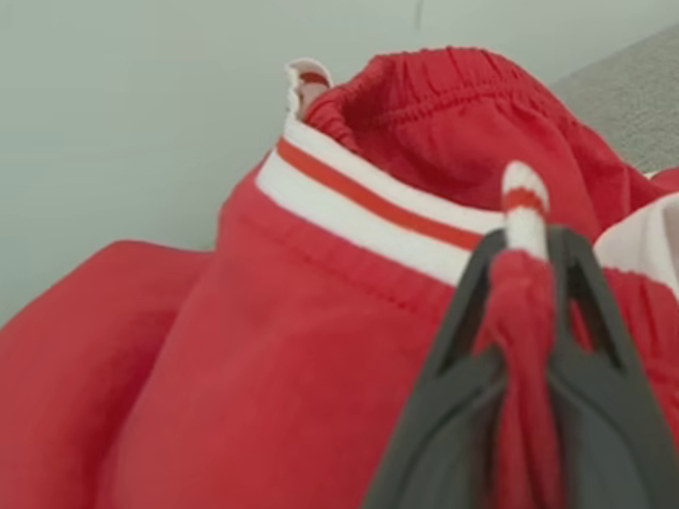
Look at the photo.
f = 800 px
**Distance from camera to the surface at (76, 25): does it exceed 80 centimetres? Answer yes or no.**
no

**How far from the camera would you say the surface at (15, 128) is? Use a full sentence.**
From the viewpoint of this photo, the surface at (15, 128) is 42.3 centimetres away.

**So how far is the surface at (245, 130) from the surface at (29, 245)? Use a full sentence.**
The Euclidean distance from the surface at (245, 130) to the surface at (29, 245) measures 12.4 centimetres.

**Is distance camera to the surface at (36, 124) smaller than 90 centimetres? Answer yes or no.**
yes

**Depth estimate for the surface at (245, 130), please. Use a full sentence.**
The camera is separated from the surface at (245, 130) by 45.7 centimetres.

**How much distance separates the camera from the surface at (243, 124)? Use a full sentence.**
From the viewpoint of this photo, the surface at (243, 124) is 45.5 centimetres away.

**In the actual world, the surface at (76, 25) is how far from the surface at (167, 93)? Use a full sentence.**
Measured in 3D, the distance from the surface at (76, 25) to the surface at (167, 93) is 5.4 centimetres.

